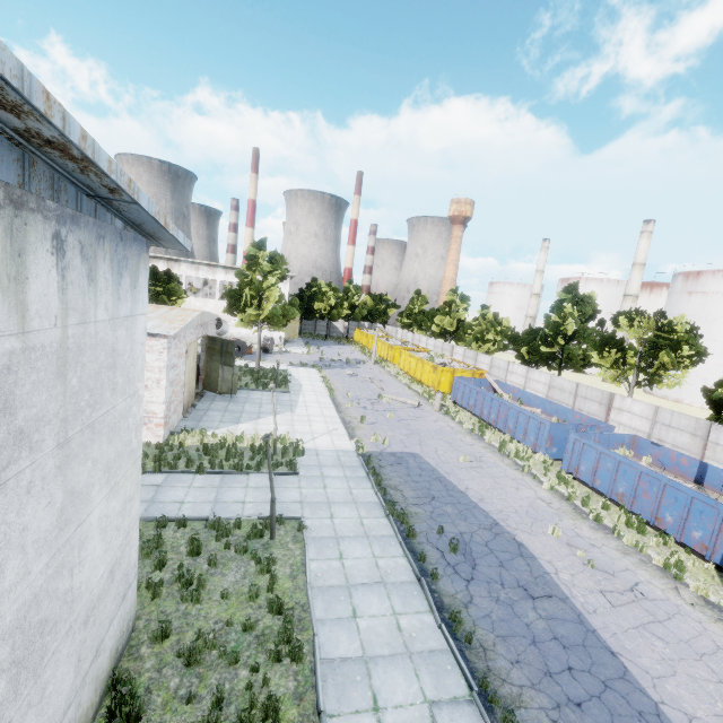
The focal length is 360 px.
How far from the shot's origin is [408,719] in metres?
6.64

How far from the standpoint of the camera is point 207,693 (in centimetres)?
666

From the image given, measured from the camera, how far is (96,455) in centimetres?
521

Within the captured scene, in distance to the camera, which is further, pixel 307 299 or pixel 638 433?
pixel 307 299

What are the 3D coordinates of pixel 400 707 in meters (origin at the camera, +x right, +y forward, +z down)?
(0.74, 6.82, 6.53)

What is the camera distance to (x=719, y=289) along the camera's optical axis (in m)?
44.6

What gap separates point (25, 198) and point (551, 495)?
1910cm

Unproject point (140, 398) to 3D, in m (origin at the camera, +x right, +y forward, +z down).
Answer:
(-4.13, 6.77, 0.69)

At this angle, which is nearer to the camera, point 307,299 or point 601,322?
point 601,322

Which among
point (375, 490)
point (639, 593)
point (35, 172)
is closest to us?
point (35, 172)

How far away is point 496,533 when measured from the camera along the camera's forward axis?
42.2 feet

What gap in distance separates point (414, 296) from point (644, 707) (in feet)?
213

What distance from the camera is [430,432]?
75.2ft

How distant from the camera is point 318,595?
30.1 ft

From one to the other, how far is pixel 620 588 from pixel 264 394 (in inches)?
860

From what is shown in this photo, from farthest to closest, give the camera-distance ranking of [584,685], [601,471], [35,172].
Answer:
[601,471]
[584,685]
[35,172]

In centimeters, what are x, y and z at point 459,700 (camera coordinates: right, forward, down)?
(192, 709, 665)

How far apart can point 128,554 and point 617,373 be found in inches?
1350

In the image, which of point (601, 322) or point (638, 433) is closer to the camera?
point (638, 433)

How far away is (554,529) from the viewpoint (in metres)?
13.1

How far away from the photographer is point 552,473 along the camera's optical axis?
18875mm

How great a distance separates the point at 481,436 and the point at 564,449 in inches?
183

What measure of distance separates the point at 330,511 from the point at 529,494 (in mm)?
9282
